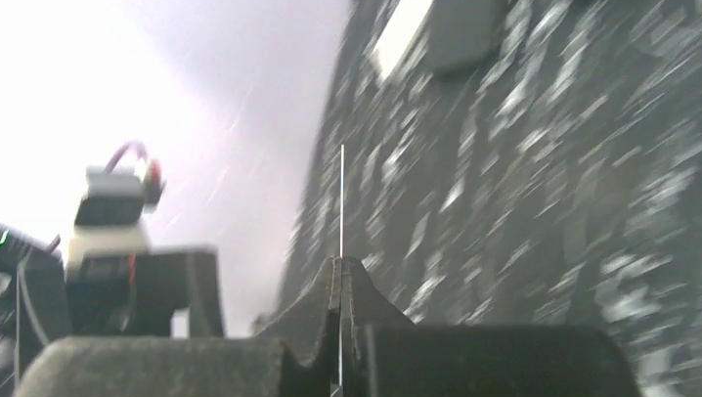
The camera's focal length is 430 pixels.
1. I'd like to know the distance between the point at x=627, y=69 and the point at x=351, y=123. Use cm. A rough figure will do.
Around 42 centimeters.
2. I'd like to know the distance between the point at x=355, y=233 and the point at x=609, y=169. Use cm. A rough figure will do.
Around 36 centimeters.
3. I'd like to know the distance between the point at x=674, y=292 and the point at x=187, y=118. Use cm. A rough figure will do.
Around 69 centimeters.
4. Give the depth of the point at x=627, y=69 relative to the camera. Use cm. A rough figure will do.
Around 31 centimeters.
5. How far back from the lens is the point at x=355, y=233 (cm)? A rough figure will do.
Around 61 centimeters.
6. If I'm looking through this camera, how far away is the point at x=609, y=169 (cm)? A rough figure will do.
Around 30 centimeters.
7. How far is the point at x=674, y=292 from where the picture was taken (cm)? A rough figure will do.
Around 26 centimeters.
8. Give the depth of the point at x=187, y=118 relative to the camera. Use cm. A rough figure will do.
Around 72 centimeters.
